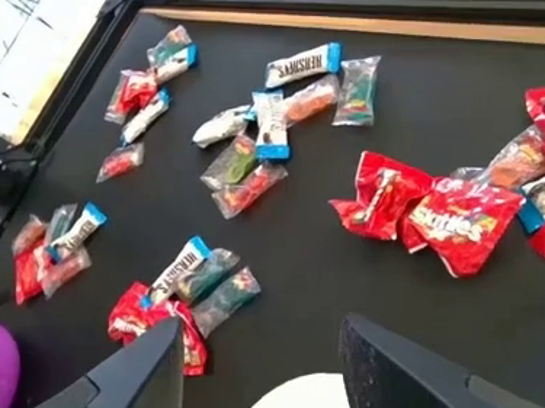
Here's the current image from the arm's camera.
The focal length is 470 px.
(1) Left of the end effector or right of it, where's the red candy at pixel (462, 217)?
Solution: Right, I think.
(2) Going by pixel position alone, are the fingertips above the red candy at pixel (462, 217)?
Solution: No.
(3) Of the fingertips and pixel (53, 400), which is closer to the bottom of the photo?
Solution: Pixel (53, 400) is nearer the bottom of the photo than the fingertips.
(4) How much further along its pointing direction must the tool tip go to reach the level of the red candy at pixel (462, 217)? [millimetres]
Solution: 228 millimetres ahead.
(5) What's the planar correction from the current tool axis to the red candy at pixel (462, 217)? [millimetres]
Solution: It's 160 millimetres to the right and 38 millimetres down in the gripper's frame.
